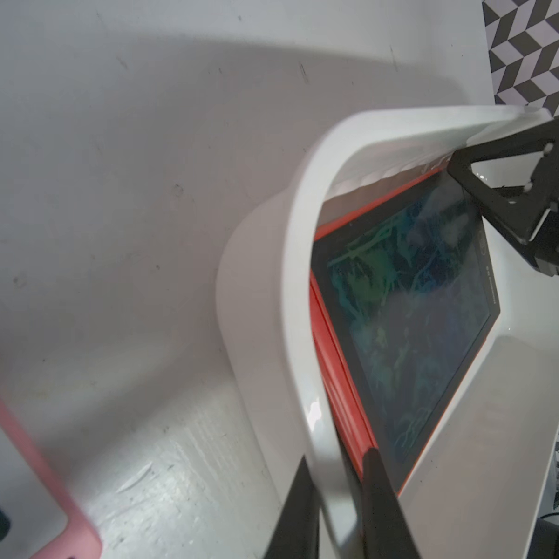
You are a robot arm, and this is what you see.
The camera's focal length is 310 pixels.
What horizontal-and-vertical displacement aligns the gripper with the tablet at x=404, y=301? Report lengths in inches. Answer in a sentence.
To face the tablet at x=404, y=301 head-on, the hand should translate 1.7 in to the right and 0.5 in up.

remaining end effector advance to the tablet at x=404, y=301? Report lengths in inches. Answer in a sentence.
The tablet at x=404, y=301 lies ahead of the gripper tips, along the gripper axis, by 3.1 in.

